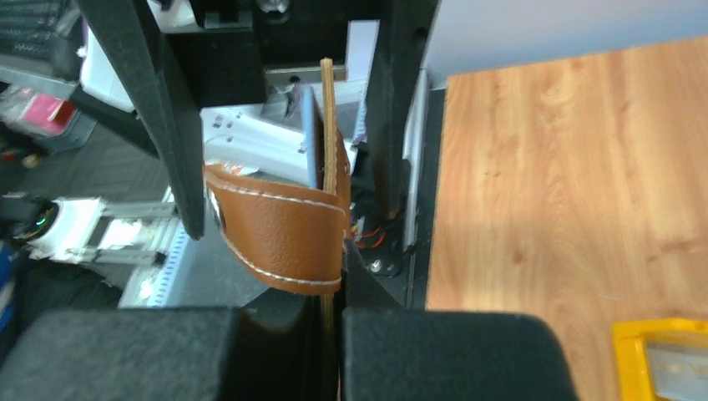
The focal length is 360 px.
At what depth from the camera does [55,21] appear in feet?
1.532

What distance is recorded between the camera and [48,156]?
312.5 centimetres

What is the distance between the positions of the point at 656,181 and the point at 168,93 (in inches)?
21.71

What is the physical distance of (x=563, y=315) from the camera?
42.1 cm

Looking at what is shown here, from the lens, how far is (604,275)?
424mm

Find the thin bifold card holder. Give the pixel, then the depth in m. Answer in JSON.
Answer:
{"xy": [287, 238], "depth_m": 0.082}

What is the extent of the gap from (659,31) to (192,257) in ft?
2.866

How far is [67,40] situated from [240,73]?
1.347ft

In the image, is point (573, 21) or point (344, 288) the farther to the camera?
point (573, 21)

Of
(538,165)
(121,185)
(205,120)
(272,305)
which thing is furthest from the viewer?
(121,185)

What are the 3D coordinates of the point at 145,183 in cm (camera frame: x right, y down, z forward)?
(-133.5, -9.8, 232.5)

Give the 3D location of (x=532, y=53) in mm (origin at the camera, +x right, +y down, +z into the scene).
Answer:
(311, -249, 611)

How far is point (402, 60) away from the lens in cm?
14.7

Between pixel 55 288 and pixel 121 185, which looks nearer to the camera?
pixel 55 288

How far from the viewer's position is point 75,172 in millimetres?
2801

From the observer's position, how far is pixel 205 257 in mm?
686

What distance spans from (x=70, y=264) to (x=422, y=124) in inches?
34.15

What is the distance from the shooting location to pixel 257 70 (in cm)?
17.1
